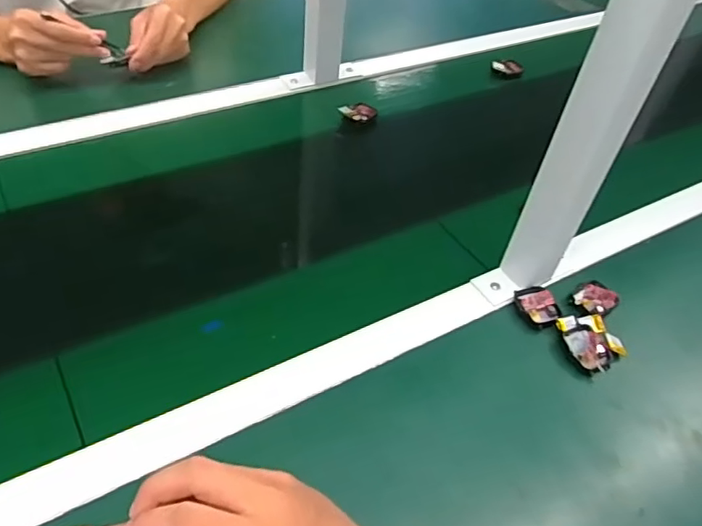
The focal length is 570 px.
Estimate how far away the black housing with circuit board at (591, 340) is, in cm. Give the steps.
Edge pixels: (562, 316), (605, 371)
Actual size ≈ 6.6 cm
Size in the image = sqrt((605 - 562)^2 + (371 - 316)^2) = 70 px
Depth = focal length * actual size / size in the image = 570 * 6.6 / 70 = 53.7 cm
